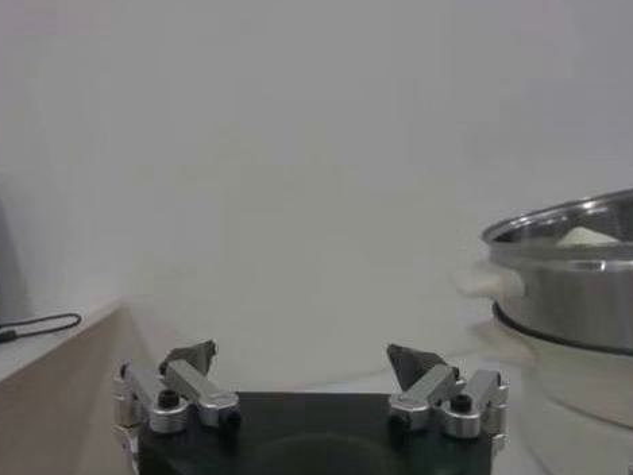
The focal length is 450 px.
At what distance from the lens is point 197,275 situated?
2.243ft

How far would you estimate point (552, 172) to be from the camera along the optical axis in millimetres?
670

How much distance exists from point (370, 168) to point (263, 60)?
0.227 meters

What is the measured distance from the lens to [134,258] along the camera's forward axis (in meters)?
0.681

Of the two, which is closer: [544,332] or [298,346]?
[544,332]

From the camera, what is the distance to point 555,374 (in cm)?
35.3

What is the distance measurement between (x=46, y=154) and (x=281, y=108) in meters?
0.377

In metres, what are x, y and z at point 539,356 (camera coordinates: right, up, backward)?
(0.177, -0.095, -0.364)

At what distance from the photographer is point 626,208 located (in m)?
0.486

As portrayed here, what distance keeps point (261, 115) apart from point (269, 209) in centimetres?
14.3

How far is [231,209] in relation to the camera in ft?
2.222

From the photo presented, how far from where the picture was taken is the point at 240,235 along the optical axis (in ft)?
2.231

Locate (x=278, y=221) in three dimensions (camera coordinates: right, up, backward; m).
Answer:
(-0.059, 0.024, -0.679)

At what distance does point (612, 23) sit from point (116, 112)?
0.732m

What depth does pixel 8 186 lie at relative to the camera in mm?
670

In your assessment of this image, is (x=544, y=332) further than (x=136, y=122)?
No

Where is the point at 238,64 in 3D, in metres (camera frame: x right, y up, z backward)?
(-0.119, 0.260, -0.662)

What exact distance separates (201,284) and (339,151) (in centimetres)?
29.3

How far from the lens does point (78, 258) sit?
2.228 feet

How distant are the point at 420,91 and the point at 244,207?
312mm

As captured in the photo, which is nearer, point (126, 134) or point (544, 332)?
point (544, 332)
